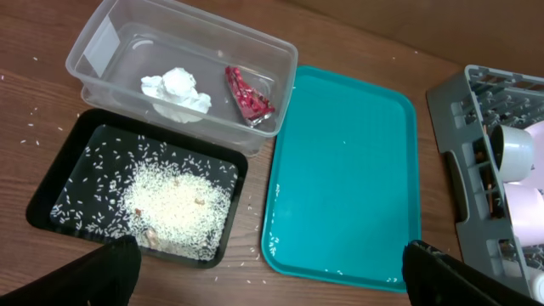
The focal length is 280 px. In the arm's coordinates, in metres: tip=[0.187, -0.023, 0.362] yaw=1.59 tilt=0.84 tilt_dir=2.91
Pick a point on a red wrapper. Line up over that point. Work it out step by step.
Red wrapper: pixel (246, 93)
Spot straight below the gripper: (208, 253)
Error right in the image: about 0.045 m
Error up in the image: about 0.279 m
Image right, in the arm's axes = (cos(yaw), sin(yaw)) = (cos(1.59), sin(1.59)) = (-0.019, 1.000)
Image up, in the arm's axes = (-sin(yaw), cos(yaw)) = (-1.000, -0.019)
Move = error right * image right + error up * image up = 0.045 * (-0.019, 1.000) + 0.279 * (-1.000, -0.019) = (-0.280, 0.040) m
Target = tip + move = (0.187, -0.023) + (-0.280, 0.040) = (-0.093, 0.017) m
Length of the move = sqrt((-0.280)^2 + 0.040^2) = 0.283 m
Lined up already (within 0.02 m)? 0.283 >= 0.02, so no
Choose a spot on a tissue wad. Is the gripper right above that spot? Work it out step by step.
Tissue wad: pixel (177, 92)
Spot straight below the gripper: (208, 253)
Error right in the image: about -0.075 m
Error up in the image: about 0.255 m
Image right, in the arm's axes = (cos(yaw), sin(yaw)) = (cos(1.59), sin(1.59)) = (-0.019, 1.000)
Image up, in the arm's axes = (-sin(yaw), cos(yaw)) = (-1.000, -0.019)
Move = error right * image right + error up * image up = -0.075 * (-0.019, 1.000) + 0.255 * (-1.000, -0.019) = (-0.254, -0.080) m
Target = tip + move = (0.187, -0.023) + (-0.254, -0.080) = (-0.067, -0.103) m
Length of the move = sqrt((-0.254)^2 + (-0.080)^2) = 0.266 m
Lined up (within 0.02 m)? 0.266 >= 0.02, so no
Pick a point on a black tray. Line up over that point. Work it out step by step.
Black tray: pixel (63, 184)
Spot straight below the gripper: (208, 253)
Error right in the image: about -0.220 m
Error up in the image: about 0.094 m
Image right, in the arm's axes = (cos(yaw), sin(yaw)) = (cos(1.59), sin(1.59)) = (-0.019, 1.000)
Image up, in the arm's axes = (-sin(yaw), cos(yaw)) = (-1.000, -0.019)
Move = error right * image right + error up * image up = -0.220 * (-0.019, 1.000) + 0.094 * (-1.000, -0.019) = (-0.090, -0.222) m
Target = tip + move = (0.187, -0.023) + (-0.090, -0.222) = (0.097, -0.245) m
Length of the move = sqrt((-0.090)^2 + (-0.222)^2) = 0.240 m
Lined up already (within 0.02 m)? 0.240 >= 0.02, so no
